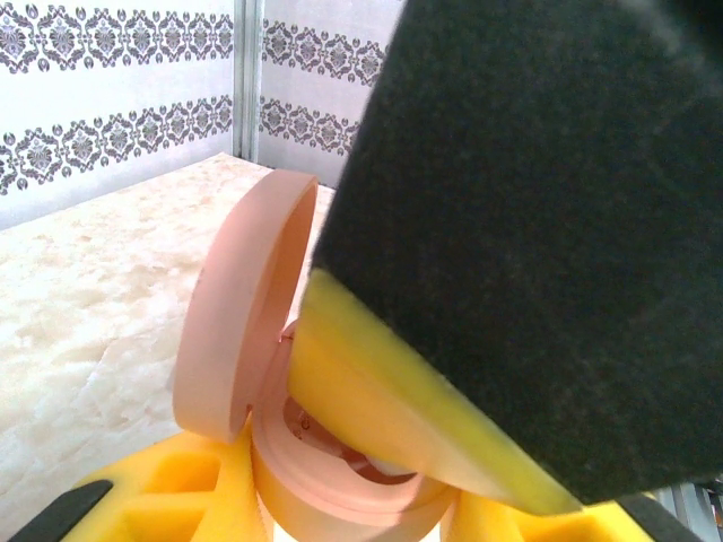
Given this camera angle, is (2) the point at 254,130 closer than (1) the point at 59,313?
No

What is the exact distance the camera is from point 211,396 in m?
0.062

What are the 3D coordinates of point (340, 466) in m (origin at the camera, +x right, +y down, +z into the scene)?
(-0.002, 0.030, 0.068)

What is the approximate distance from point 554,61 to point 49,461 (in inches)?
15.19

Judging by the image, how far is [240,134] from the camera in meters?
0.884

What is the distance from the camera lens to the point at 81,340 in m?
0.404

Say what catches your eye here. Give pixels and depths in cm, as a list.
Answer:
- pale pink charging case (340,468): 6.8 cm

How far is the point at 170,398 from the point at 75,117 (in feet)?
1.426

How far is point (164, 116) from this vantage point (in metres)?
0.713

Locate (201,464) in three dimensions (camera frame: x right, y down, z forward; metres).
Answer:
(-0.024, 0.029, 0.068)

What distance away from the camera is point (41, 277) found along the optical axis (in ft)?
1.541

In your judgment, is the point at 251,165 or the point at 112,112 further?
the point at 251,165

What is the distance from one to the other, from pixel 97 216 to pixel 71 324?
0.227 metres

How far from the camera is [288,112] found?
2.776 ft

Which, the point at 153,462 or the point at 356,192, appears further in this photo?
the point at 153,462

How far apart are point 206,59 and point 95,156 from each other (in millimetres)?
262

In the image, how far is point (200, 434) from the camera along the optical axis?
68 millimetres

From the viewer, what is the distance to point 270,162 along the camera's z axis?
2.991 feet
